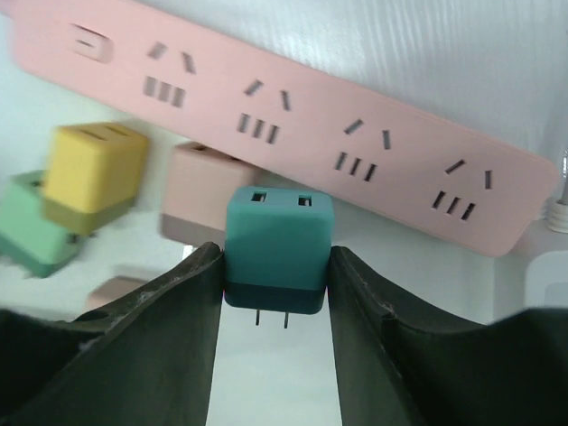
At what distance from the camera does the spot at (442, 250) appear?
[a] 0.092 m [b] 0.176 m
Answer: b
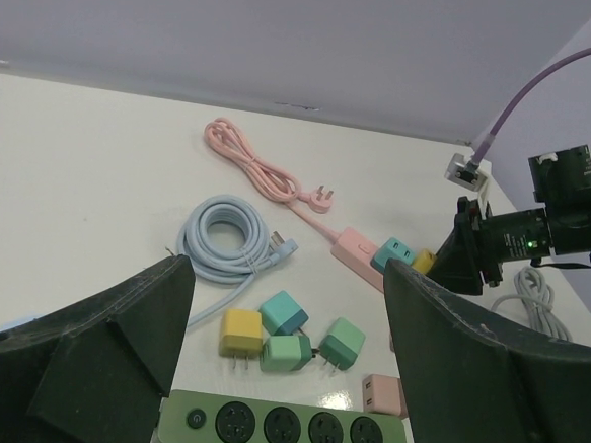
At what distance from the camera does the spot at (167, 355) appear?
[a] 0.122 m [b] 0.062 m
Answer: a
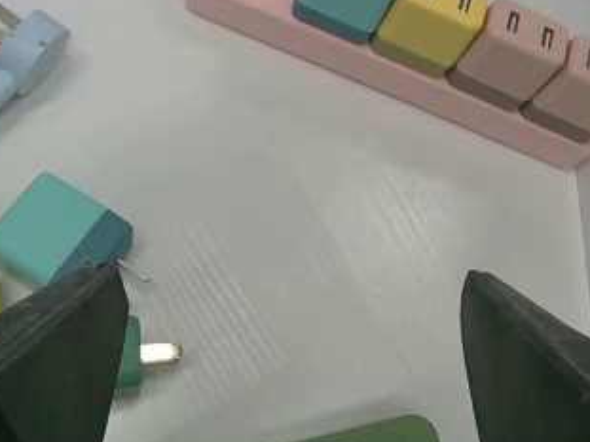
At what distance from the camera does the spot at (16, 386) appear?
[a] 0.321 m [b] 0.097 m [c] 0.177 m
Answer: b
